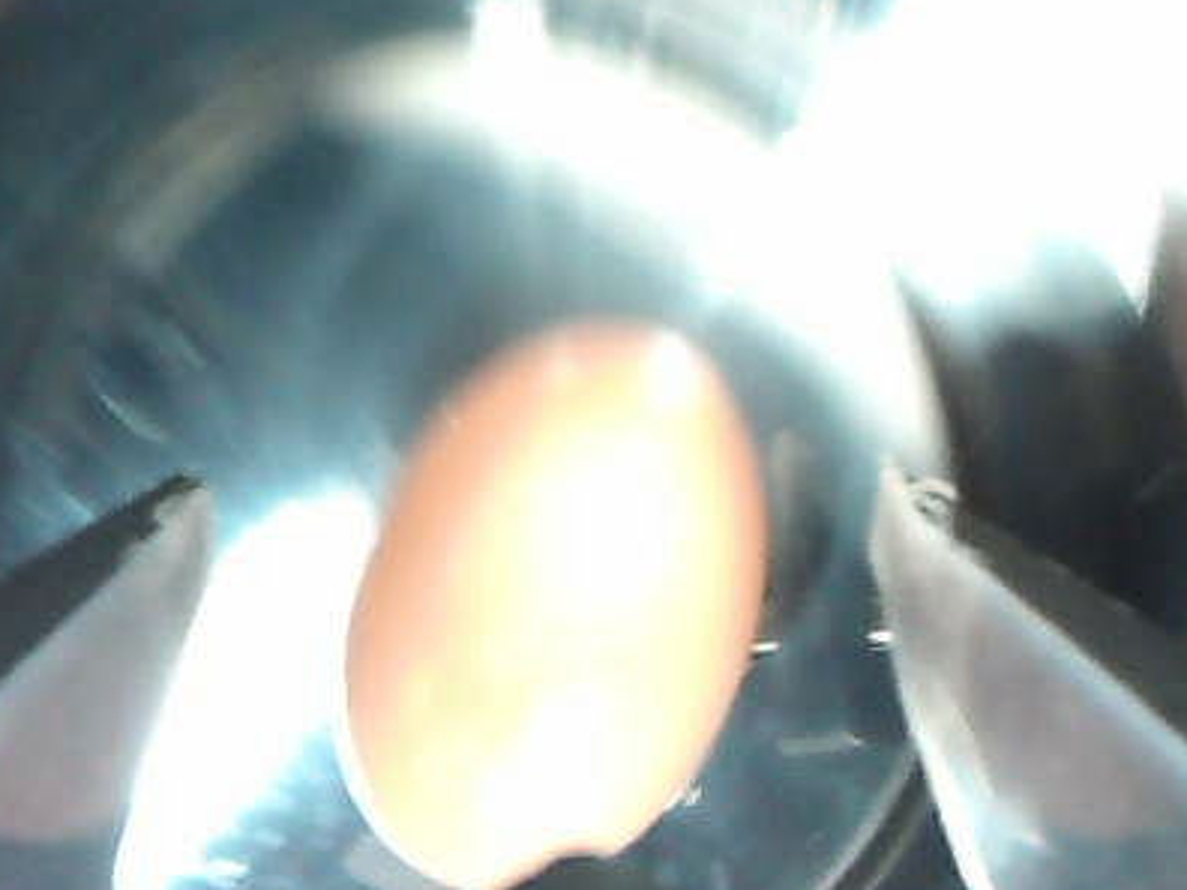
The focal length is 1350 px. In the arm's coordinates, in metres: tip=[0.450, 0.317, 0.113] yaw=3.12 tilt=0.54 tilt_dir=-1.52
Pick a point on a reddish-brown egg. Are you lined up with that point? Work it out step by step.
Reddish-brown egg: pixel (553, 597)
Going straight down, the gripper lands at: (573, 501)
Offset right in the image ≈ -0.002 m
Offset up in the image ≈ -0.011 m
Image right, in the arm's axes = (cos(yaw), sin(yaw)) = (cos(3.12), sin(3.12)) = (-1.000, 0.022)
Image up, in the arm's axes = (-sin(yaw), cos(yaw)) = (-0.022, -1.000)
Move = offset right × image right + offset up × image up = -0.002 × (-1.000, 0.022) + (-0.011) × (-0.022, -1.000) = (0.002, 0.011) m
New position = tip + move = (0.450, 0.317) + (0.002, 0.011) = (0.452, 0.328) m
Length of the move = √(0.002² + 0.011²) = 0.011 m
Lined up (within 0.02 m)? 0.011 < 0.02, so yes
